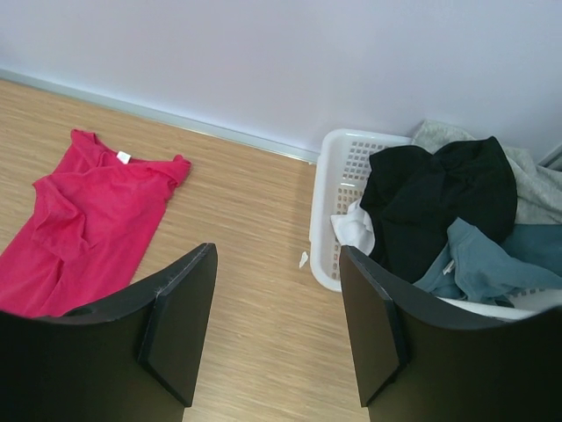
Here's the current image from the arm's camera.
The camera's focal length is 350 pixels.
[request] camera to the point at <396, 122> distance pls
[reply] The z-distance from the camera to the point at <396, 122> is 0.553 meters.
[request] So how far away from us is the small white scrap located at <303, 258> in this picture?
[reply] In camera coordinates, the small white scrap located at <303, 258> has a depth of 0.552 meters.
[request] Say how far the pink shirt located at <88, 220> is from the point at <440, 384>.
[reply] The vector from the pink shirt located at <88, 220> to the point at <440, 384> has a length of 0.583 meters.
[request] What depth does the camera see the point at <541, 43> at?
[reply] The depth of the point at <541, 43> is 0.395 meters.
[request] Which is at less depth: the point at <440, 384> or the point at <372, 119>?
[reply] The nearer to the camera, of the point at <440, 384> and the point at <372, 119>, is the point at <440, 384>.
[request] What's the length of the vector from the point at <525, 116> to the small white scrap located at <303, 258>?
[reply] The distance separating the point at <525, 116> and the small white scrap located at <303, 258> is roughly 0.381 meters.
